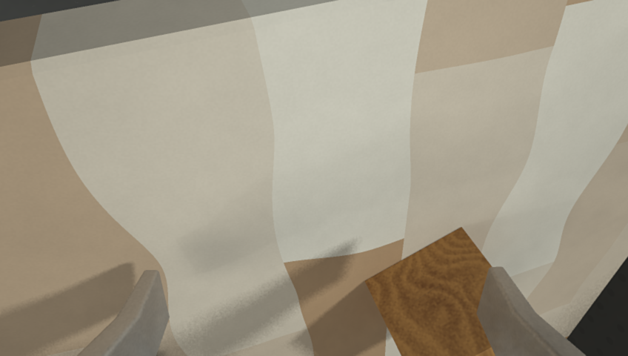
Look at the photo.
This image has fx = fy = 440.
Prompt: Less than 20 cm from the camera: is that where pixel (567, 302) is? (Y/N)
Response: N.

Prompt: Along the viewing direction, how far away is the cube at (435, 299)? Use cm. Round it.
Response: About 18 cm.

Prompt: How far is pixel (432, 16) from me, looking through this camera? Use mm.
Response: About 115 mm.

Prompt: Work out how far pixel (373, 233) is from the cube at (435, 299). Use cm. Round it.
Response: About 4 cm.

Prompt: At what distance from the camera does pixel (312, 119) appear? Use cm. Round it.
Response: About 12 cm.

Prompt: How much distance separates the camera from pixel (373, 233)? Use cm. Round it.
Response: About 17 cm.

